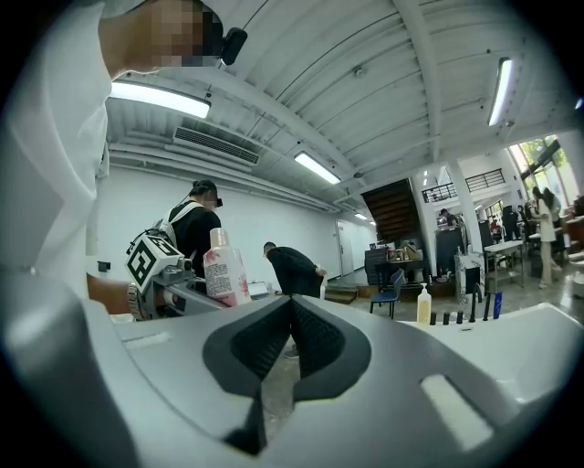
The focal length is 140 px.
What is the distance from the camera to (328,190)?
3695 mm

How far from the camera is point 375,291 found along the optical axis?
2.740 m

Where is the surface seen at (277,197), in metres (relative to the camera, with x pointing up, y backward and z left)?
(0.757, -3.143, 0.340)

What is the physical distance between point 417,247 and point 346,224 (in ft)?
9.096

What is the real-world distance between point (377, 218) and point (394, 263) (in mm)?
2284

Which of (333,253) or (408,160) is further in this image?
(333,253)

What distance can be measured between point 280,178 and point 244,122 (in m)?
1.543

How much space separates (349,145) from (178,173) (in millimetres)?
2946

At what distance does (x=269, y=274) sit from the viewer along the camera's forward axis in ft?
8.976

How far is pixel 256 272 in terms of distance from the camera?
256.3 centimetres

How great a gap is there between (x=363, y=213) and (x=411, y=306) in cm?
387.3

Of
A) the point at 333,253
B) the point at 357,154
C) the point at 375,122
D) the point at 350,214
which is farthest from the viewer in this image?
the point at 350,214

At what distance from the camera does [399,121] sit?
1.409 meters

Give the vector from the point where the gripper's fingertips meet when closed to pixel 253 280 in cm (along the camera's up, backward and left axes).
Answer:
(-89.8, -238.0, 74.2)

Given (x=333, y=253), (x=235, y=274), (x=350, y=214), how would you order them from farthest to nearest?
(x=350, y=214) > (x=333, y=253) > (x=235, y=274)

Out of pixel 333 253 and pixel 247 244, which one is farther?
pixel 333 253

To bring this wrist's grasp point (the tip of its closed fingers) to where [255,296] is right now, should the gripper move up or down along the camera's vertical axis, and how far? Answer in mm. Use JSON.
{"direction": "down", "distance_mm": 892}

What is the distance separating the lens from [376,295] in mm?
1891

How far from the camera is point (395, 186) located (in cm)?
311.5

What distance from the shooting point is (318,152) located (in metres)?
2.205

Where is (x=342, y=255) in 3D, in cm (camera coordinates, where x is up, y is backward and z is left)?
(-91.3, -479.0, -182.6)

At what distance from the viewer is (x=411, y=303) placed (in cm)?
197.5

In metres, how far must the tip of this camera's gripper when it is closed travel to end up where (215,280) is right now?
0.126

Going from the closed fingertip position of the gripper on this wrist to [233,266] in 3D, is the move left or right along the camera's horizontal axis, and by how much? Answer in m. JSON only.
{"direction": "left", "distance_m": 0.080}

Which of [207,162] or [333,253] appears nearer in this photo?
[207,162]

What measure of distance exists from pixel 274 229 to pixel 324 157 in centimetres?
180.0

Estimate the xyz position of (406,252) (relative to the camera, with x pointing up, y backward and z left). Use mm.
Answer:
(-464, -2356, -2365)
